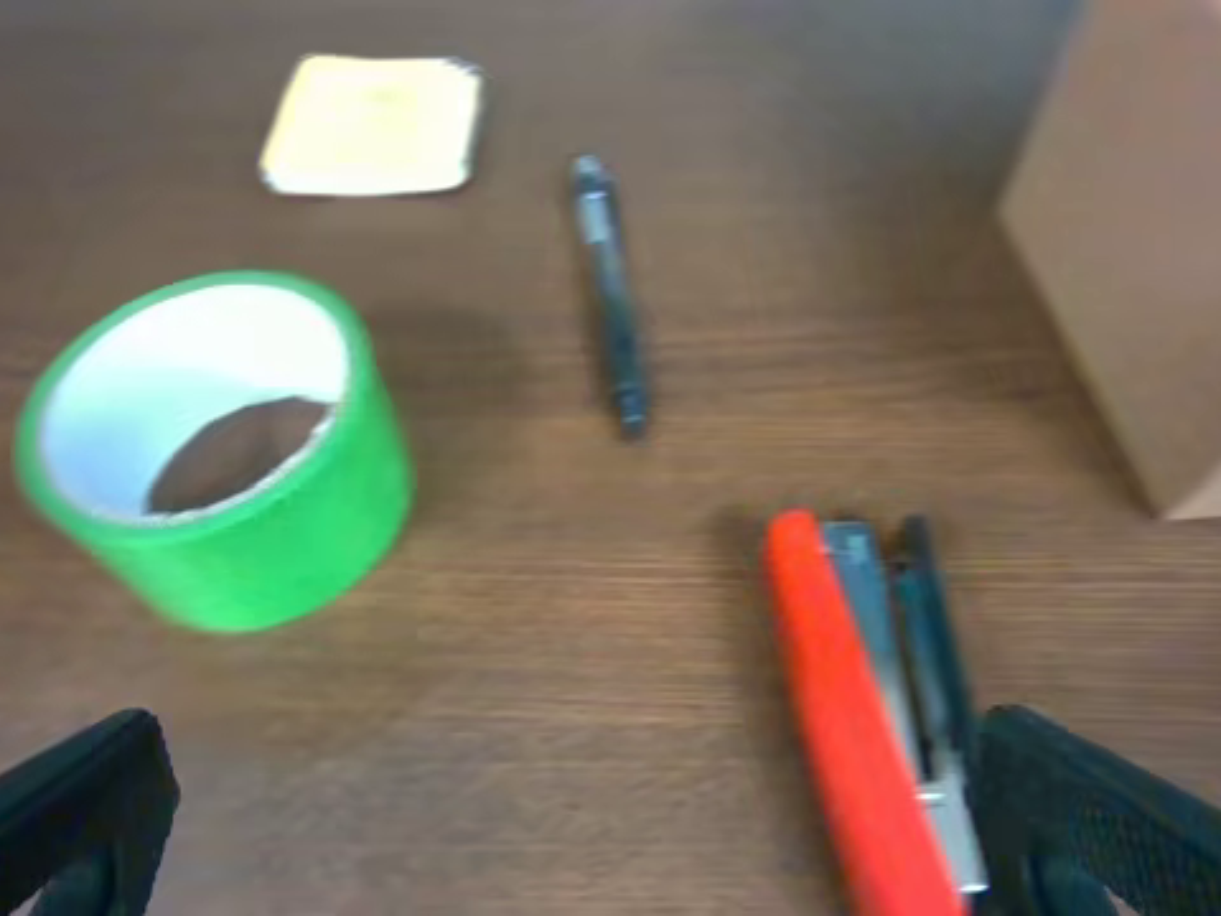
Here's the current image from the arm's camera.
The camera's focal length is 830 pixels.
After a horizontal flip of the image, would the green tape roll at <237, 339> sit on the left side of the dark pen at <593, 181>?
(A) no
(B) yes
(A)
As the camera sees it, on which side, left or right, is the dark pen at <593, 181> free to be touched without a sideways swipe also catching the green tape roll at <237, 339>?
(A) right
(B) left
(A)
